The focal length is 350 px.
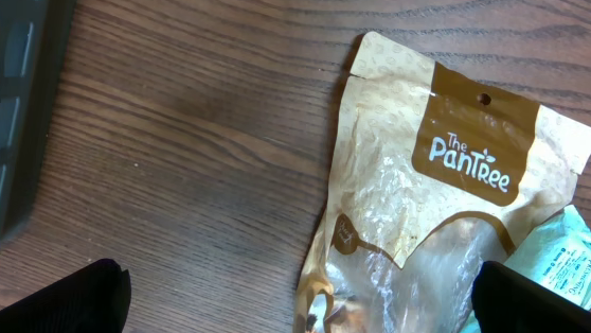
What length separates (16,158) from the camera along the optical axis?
178 mm

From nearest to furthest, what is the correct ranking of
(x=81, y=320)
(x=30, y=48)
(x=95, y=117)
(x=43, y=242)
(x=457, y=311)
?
(x=81, y=320), (x=30, y=48), (x=457, y=311), (x=95, y=117), (x=43, y=242)

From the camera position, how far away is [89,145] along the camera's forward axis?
0.218 metres

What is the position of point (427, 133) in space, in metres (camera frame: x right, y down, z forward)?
(0.069, -0.018, 0.180)

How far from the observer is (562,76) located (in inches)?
7.85

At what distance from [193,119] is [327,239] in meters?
0.109

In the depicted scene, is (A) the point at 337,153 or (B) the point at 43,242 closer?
(A) the point at 337,153

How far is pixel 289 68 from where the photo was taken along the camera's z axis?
20.3cm

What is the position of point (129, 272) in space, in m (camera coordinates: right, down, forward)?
(-0.116, 0.074, 0.240)

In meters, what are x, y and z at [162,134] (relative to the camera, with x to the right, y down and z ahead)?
(-0.084, -0.020, 0.215)

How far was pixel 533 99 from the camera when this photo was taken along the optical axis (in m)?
0.202

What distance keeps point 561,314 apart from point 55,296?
0.328 feet

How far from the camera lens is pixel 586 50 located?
0.196 m

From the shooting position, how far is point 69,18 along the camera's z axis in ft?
0.643

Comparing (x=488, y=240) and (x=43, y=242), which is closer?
(x=488, y=240)

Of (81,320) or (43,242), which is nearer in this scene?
(81,320)

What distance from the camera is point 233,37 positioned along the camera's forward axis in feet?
0.654

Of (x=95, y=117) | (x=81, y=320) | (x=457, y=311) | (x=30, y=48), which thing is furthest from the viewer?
(x=95, y=117)

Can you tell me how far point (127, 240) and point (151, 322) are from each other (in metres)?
0.066

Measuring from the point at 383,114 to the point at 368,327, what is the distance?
0.119m

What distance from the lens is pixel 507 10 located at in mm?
192

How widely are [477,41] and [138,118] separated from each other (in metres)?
0.208

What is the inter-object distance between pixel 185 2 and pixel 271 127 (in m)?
0.088
